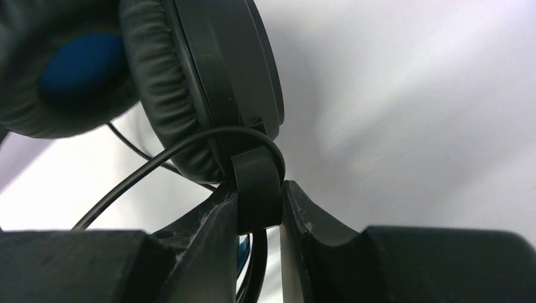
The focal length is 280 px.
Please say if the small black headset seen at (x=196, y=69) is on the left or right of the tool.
left
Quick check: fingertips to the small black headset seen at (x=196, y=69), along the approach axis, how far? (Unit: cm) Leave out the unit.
0.7
